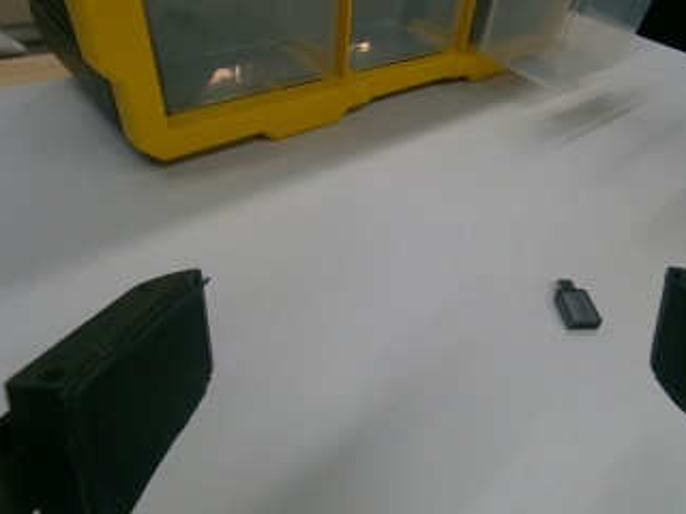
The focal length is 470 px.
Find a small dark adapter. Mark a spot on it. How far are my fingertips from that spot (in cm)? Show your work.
Where the fingertips would meet: at (421, 288), depth ≈ 11.4 cm
Small dark adapter: at (575, 309), depth ≈ 20.3 cm
Forward = object depth − fingertip depth = 20.3 − 11.4 = 8.9 cm
Right of the fingertips ≈ 7.5 cm
Down from the fingertips ≈ 1.5 cm
Distance = √(forward² + right² + down²) = √(8.9² + 7.5² + 1.5²) = 11.7 cm
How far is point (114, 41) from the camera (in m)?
0.194
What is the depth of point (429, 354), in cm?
18.4
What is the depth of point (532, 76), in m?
0.342
